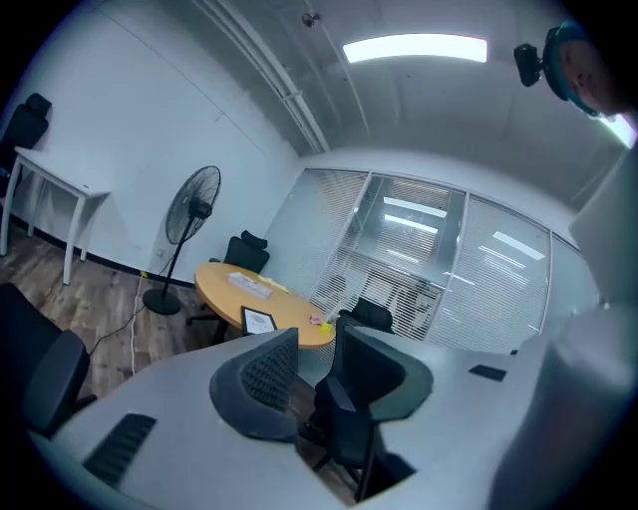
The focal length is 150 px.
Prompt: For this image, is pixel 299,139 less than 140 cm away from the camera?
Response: No

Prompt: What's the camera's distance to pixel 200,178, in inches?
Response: 41.4 in

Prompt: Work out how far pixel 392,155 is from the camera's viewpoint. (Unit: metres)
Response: 1.605 m

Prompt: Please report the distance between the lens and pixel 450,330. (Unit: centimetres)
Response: 88.7 cm

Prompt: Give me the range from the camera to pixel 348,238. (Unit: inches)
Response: 61.1 in

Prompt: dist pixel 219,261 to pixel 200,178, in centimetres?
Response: 77.3 cm

